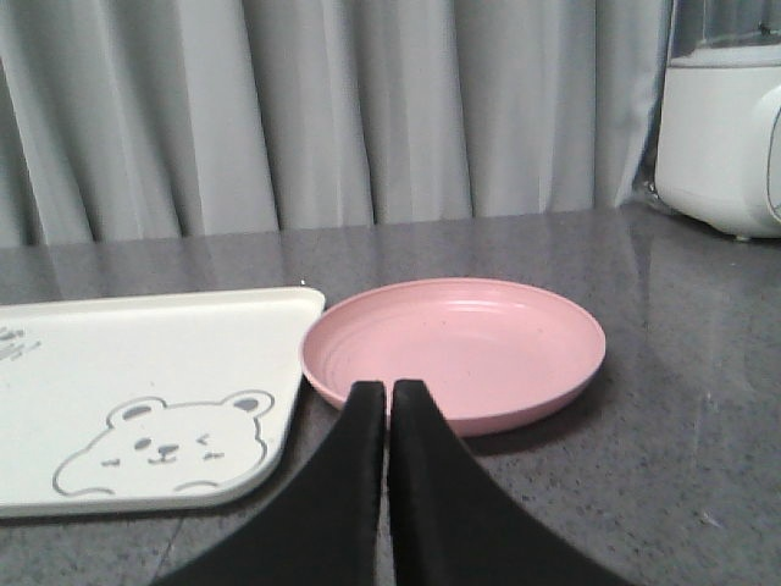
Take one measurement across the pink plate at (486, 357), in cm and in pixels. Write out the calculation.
Actual span ≈ 18.5 cm
Edges: (302, 357), (603, 357)
Span in pixels = 603 - 302 = 301 px
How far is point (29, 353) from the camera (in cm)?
48.3
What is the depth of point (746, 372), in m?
0.384
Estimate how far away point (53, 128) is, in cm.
77.0
